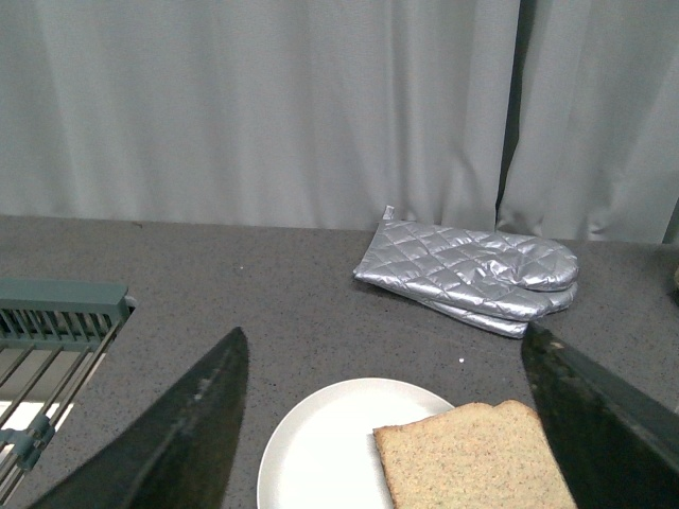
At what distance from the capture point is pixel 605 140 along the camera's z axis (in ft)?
1.91

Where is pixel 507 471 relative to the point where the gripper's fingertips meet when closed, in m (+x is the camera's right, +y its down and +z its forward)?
(0.116, 0.139, 0.212)

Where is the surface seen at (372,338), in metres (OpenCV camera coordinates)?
(0.037, 0.086, 0.467)

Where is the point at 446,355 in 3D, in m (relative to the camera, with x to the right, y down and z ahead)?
(0.114, 0.102, 0.451)

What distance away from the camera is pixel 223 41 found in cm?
52.2

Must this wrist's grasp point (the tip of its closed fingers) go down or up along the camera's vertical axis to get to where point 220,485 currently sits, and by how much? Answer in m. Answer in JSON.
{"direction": "down", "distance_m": 0.026}

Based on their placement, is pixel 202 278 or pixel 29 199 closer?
pixel 202 278

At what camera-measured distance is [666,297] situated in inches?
21.55

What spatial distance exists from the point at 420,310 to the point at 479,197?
208 mm

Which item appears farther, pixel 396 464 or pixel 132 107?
pixel 132 107

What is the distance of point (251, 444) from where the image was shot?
366 millimetres

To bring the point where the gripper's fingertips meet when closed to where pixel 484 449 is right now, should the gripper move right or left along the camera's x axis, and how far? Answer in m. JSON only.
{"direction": "right", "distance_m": 0.103}

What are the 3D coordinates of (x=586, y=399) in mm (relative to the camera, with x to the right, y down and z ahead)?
(44, 25, 75)

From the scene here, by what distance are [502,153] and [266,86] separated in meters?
0.33

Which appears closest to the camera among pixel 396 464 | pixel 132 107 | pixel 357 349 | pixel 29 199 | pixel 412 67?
pixel 396 464

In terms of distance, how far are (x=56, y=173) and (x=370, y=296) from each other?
508 millimetres

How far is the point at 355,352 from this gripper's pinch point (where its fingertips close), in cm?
35.6

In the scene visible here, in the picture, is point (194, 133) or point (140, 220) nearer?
point (194, 133)

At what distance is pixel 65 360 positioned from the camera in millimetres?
486

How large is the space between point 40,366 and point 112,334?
8.4 cm

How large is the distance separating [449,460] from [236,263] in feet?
1.21

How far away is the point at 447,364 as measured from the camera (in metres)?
0.44

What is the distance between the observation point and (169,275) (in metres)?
0.55

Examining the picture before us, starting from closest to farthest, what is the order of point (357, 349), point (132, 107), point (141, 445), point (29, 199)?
point (141, 445) → point (357, 349) → point (132, 107) → point (29, 199)

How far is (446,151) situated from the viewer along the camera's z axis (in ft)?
1.92

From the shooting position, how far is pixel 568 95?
0.53 metres

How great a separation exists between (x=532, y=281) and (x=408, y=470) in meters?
0.28
